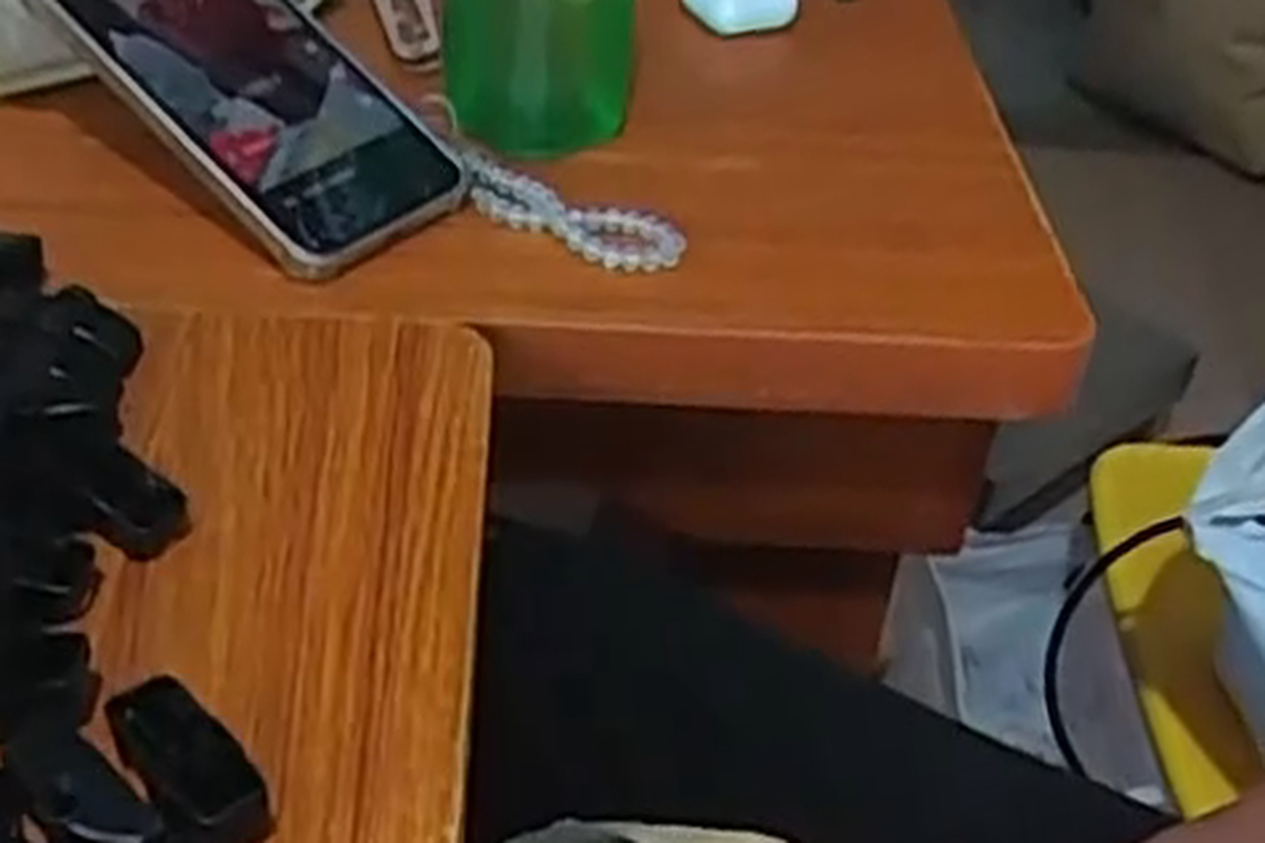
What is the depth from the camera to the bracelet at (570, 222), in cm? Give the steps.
Edge pixels: (460, 161), (686, 245)
Real size across the view ~ 8.5 cm
Apparent size = sqrt((686 - 460)**2 + (245 - 161)**2) = 241 px
Focal length ~ 1570 px
Distance from the camera = focal length * real size / apparent size = 1570 * 8.5 / 241 = 55.4 cm
